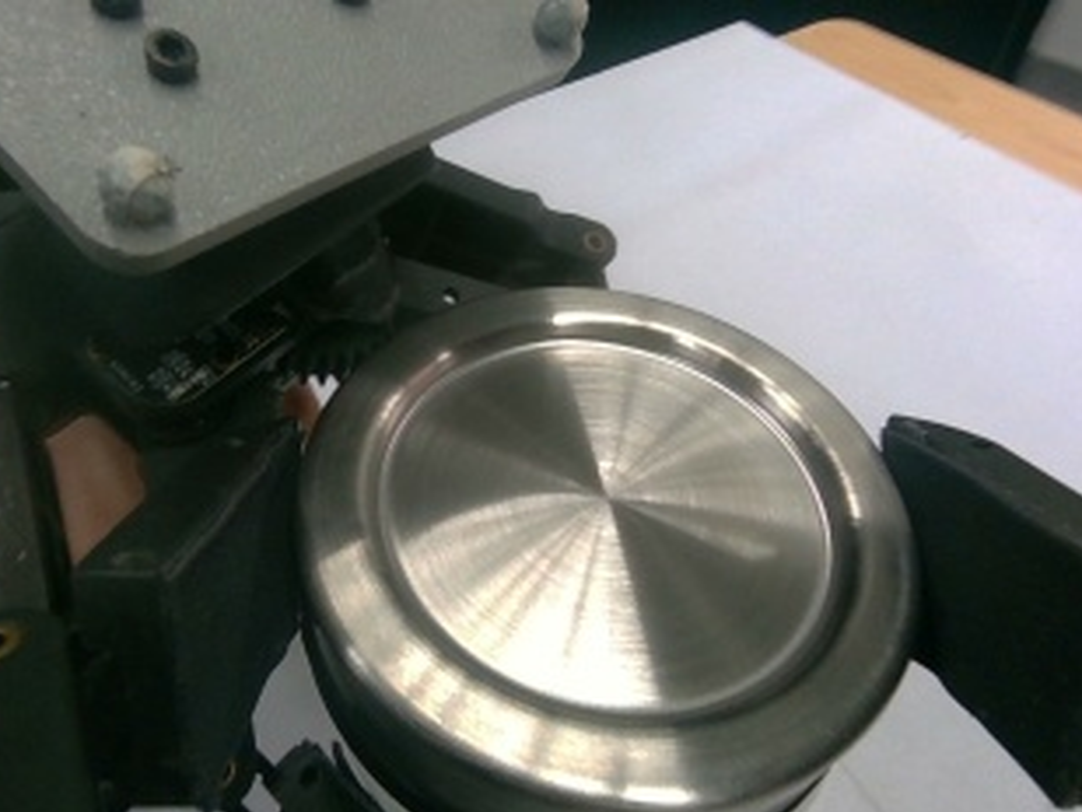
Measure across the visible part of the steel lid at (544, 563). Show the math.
Real size ≈ 6.3 cm
Endpoints: (306, 563), (912, 563)
Size in pixels = 912 - 306 = 606 px
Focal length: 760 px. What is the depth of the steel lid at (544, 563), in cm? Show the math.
Depth = focal length · real size / size in pixels = 760 · 6.3 / 606 = 7.9 cm
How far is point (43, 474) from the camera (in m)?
0.10
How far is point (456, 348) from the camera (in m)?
0.09
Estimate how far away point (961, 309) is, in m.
0.35
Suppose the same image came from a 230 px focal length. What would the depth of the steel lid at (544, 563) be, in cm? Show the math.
Depth = focal length · real size / size in pixels = 230 · 6.3 / 606 = 2.4 cm
